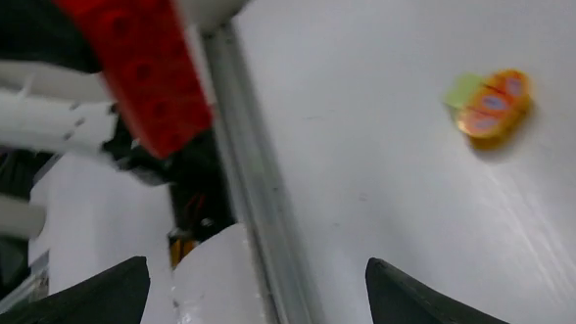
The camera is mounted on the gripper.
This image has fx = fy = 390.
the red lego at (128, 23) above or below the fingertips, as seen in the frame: above
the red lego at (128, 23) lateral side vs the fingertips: left
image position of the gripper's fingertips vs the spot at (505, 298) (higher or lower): higher
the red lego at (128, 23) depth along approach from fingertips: 4.6 centimetres
